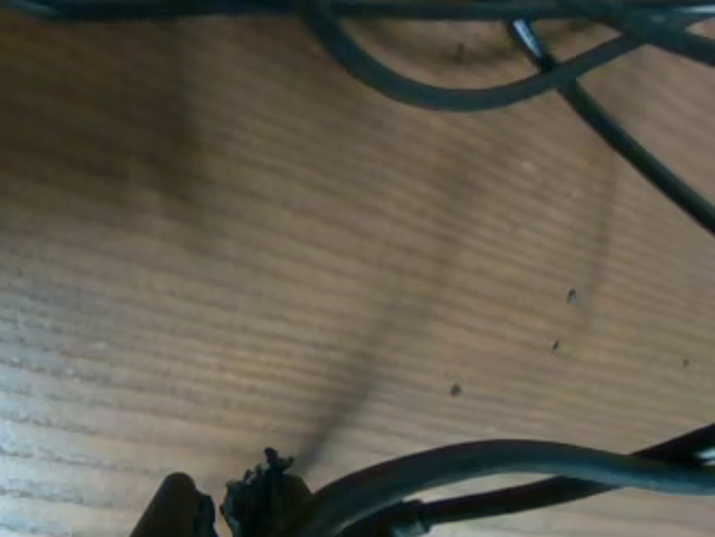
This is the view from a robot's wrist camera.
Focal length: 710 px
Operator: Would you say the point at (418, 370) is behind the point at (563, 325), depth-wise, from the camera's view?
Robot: No
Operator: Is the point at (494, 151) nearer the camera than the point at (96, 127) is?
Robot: No
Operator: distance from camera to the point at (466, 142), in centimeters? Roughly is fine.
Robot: 18
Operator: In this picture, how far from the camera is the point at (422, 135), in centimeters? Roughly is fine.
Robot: 17
